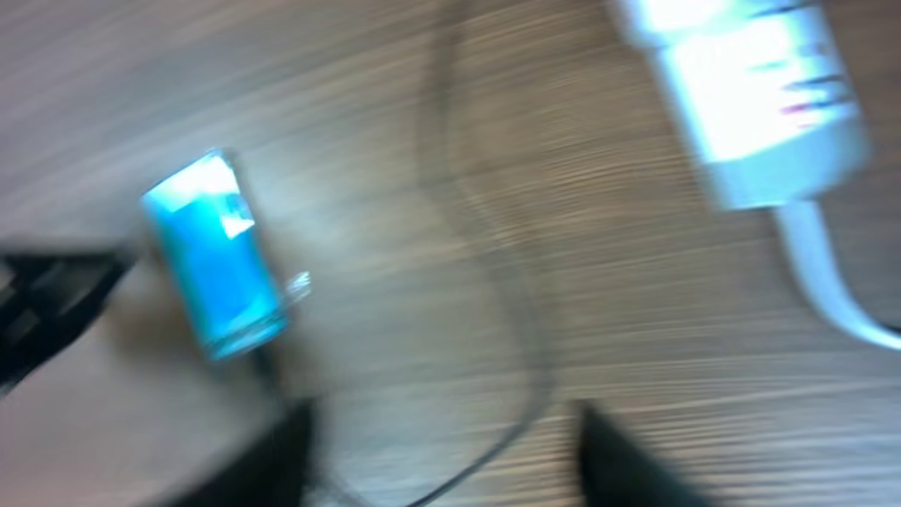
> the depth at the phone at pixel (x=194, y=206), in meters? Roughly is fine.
~0.34 m
